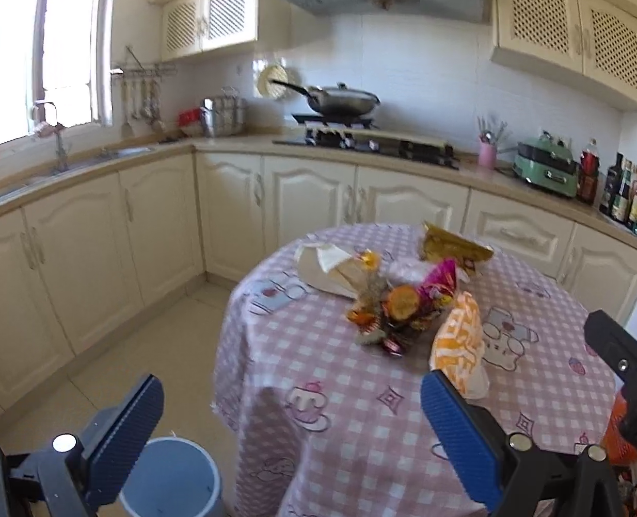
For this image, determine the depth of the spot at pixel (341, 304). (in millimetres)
It's about 403 millimetres away.
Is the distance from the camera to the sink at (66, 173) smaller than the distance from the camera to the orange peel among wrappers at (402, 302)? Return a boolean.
false
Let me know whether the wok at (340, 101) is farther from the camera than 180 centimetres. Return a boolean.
false
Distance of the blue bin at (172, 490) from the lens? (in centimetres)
Maybe 62.5 centimetres.
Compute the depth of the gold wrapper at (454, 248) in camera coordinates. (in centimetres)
About 46.1 centimetres.
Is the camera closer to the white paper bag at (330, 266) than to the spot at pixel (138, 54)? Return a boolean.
true
